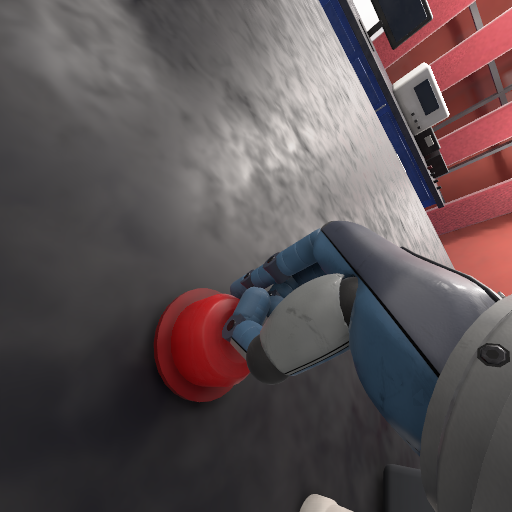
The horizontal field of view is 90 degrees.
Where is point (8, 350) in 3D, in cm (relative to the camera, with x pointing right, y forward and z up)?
(-9.9, 10.1, -3.8)

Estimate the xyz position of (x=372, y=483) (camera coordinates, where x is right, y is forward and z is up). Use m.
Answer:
(0.114, 0.247, -0.222)

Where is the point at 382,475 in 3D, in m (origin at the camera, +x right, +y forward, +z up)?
(0.132, 0.263, -0.229)

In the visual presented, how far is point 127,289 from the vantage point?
0.463 feet

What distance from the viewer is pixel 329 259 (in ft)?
0.32

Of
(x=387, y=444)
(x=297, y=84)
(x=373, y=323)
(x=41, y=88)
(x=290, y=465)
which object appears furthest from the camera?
(x=297, y=84)

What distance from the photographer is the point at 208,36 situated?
29.5 cm

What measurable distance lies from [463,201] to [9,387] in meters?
5.49

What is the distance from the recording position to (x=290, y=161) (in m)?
0.35

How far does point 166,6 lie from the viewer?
0.835 ft

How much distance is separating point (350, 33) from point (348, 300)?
10.440 feet

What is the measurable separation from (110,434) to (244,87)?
1.187 ft

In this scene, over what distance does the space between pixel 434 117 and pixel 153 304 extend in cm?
350.8

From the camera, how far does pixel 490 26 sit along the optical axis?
298.0 cm

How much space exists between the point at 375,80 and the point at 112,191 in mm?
3132

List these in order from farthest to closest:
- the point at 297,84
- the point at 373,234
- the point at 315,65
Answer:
the point at 315,65, the point at 297,84, the point at 373,234

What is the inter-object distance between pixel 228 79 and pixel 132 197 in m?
0.22

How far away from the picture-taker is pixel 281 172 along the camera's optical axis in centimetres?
31.8

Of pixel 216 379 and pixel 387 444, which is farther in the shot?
pixel 387 444

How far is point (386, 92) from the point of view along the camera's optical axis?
8.085ft

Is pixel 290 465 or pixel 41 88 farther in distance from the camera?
pixel 290 465

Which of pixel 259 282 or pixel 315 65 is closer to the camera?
pixel 259 282

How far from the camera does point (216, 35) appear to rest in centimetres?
31.0
